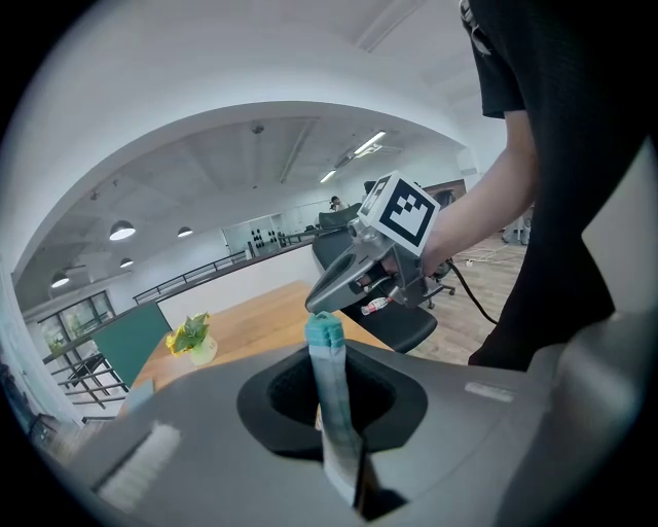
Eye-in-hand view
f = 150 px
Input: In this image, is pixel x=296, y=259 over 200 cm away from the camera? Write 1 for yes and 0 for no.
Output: 0
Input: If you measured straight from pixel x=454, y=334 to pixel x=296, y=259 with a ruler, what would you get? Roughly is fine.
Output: roughly 143 cm
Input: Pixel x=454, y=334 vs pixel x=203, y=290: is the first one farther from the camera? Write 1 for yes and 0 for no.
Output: 1
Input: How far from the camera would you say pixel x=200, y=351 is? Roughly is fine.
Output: Around 41 cm.
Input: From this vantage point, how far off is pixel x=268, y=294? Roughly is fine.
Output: That's 89 cm.
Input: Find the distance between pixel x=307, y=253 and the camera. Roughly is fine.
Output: Somewhere near 105 cm.
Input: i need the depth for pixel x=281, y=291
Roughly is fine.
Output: It's about 89 cm away.
